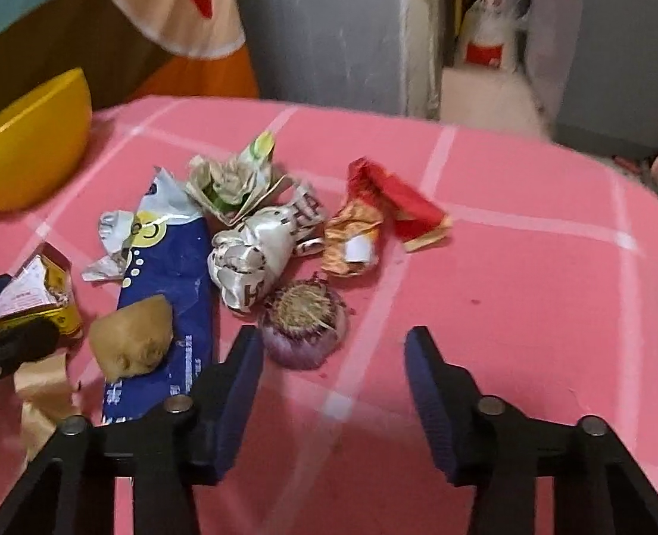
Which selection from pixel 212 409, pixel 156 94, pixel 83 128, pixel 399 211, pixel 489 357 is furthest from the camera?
pixel 156 94

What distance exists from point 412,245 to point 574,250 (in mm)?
72

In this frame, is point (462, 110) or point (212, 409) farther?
point (462, 110)

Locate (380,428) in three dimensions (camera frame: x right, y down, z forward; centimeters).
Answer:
(1.7, 5.3, 11.1)

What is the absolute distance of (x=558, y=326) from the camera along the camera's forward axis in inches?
4.46

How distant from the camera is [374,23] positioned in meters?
0.46

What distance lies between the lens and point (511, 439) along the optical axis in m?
0.06

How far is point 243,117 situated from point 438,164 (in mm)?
130

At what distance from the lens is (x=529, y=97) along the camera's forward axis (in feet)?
3.27

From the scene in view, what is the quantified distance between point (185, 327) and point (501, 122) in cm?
107.5

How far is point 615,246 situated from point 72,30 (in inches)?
16.60

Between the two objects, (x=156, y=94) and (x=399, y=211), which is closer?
(x=399, y=211)

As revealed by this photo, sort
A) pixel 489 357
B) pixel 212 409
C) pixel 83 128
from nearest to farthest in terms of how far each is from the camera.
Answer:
pixel 212 409 → pixel 489 357 → pixel 83 128

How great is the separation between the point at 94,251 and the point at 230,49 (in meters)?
0.33

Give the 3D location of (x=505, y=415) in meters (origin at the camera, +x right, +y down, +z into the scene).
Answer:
(0.039, 0.034, 0.071)

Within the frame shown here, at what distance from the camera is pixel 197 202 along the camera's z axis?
0.16 m

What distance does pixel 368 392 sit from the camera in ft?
0.39

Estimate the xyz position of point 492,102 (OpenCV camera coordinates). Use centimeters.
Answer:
(52.3, -51.4, 99.3)

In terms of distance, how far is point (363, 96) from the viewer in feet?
1.88

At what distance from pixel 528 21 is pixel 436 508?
139.4 cm

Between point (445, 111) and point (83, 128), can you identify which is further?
point (445, 111)

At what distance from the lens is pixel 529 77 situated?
98.9 centimetres

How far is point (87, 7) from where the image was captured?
0.21m
